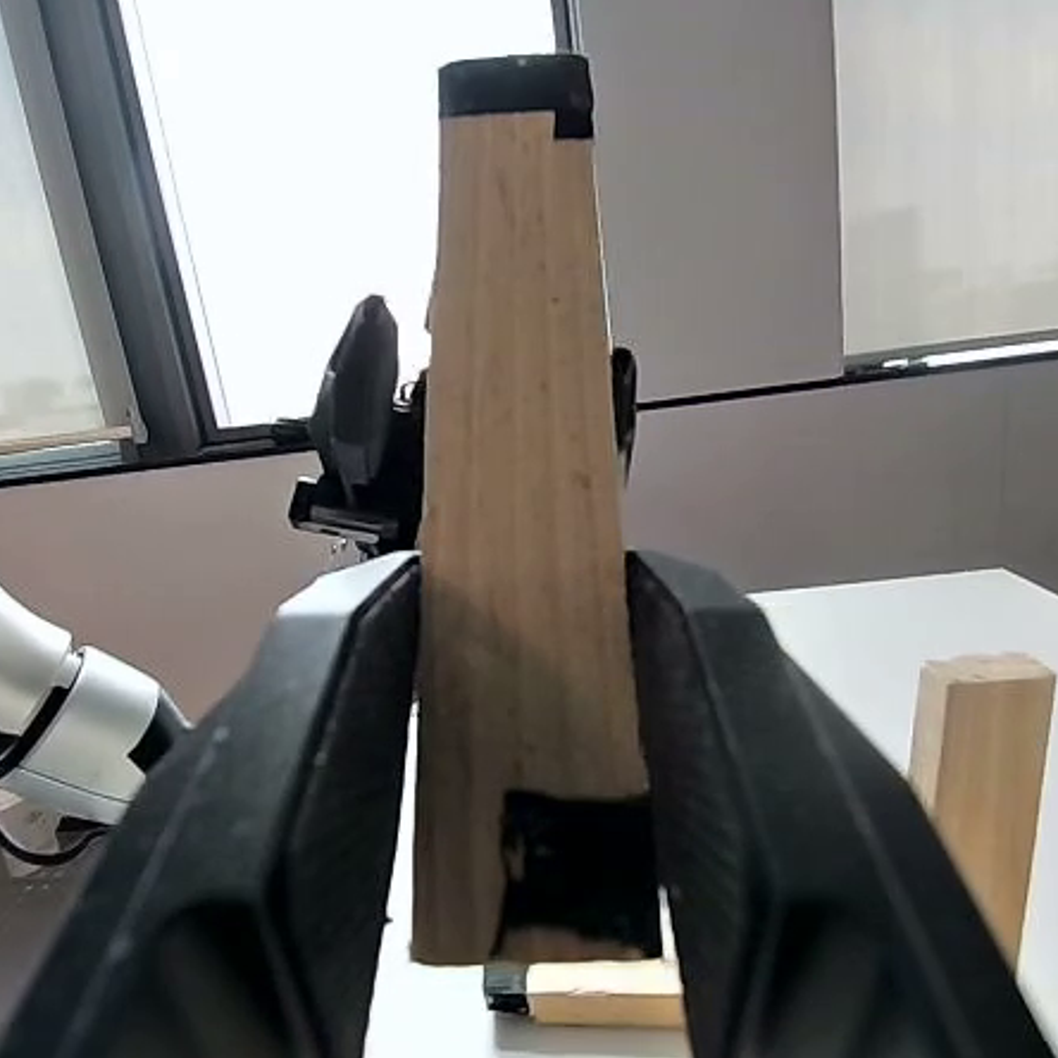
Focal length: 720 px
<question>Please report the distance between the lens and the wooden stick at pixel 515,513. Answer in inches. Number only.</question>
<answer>4.1</answer>
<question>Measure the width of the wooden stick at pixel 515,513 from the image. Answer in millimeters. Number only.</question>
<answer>29</answer>
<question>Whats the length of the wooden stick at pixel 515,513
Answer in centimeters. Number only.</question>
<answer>14.1</answer>
